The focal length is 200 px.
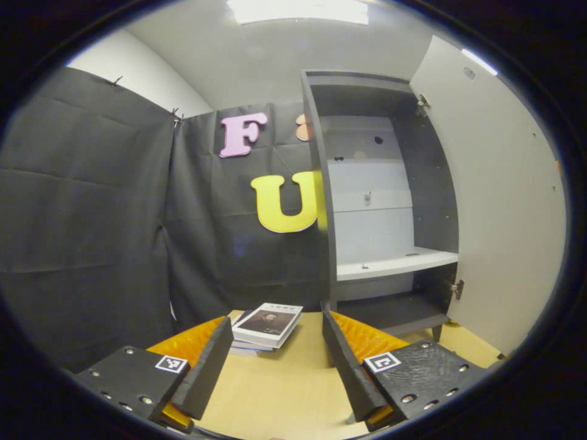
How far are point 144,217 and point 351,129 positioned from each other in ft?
3.572

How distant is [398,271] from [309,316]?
0.581m

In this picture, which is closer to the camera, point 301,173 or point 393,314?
point 393,314

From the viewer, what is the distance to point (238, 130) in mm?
1033

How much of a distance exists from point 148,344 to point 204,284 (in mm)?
517

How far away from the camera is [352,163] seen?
72.5cm

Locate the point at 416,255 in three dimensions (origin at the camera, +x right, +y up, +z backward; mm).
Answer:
(373, -119, -494)

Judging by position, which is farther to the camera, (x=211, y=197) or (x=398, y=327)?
(x=211, y=197)

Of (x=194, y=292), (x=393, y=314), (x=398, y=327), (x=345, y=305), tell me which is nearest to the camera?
(x=398, y=327)

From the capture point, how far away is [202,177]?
97.5 cm

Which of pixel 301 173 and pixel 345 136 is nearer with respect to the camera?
pixel 345 136

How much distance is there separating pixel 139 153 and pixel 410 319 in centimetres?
140.9

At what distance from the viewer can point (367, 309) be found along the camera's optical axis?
548 millimetres

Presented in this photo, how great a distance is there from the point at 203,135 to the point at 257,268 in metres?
0.961

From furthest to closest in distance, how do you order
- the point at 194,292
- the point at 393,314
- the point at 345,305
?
the point at 194,292 > the point at 345,305 > the point at 393,314

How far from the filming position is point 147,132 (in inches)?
30.91

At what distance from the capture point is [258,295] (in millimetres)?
918

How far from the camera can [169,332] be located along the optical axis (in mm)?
719

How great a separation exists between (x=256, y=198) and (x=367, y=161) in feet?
1.843

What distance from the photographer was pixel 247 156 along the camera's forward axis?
1007 millimetres

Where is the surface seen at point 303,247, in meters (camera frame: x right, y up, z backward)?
(0.049, -0.150, -0.921)

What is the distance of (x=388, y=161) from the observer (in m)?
0.712

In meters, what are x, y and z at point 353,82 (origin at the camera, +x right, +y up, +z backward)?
(0.199, 0.478, -0.436)
